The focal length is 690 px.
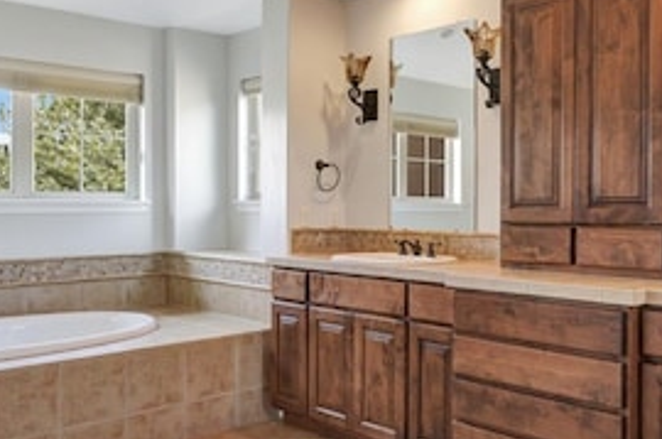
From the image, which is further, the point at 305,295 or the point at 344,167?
the point at 344,167

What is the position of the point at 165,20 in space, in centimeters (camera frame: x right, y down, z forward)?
(-111, -137, 493)

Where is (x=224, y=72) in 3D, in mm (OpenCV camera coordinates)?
(-764, -1104, 5289)

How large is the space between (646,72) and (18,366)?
2.86 metres

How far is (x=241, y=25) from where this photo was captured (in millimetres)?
5000

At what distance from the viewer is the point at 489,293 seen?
255 centimetres

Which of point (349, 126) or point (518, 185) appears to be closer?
point (518, 185)

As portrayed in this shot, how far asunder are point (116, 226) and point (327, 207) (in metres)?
1.59

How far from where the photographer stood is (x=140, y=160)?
504 cm

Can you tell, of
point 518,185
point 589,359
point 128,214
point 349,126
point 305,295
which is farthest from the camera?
point 128,214

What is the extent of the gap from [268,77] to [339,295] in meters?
1.55

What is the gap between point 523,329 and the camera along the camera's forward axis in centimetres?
242

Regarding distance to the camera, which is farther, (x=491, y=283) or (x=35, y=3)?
(x=35, y=3)

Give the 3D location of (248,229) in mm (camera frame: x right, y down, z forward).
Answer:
(-569, 70, 5148)

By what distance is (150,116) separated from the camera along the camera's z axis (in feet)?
16.5

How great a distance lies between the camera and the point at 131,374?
3446 mm

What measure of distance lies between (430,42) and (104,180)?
2.51 meters

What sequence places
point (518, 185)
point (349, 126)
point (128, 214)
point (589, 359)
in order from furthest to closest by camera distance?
point (128, 214)
point (349, 126)
point (518, 185)
point (589, 359)

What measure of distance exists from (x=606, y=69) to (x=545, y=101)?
0.95 ft

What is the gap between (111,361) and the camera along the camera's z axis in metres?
3.40

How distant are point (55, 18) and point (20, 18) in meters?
0.20

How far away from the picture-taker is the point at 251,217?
5130mm

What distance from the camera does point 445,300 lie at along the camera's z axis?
9.27ft
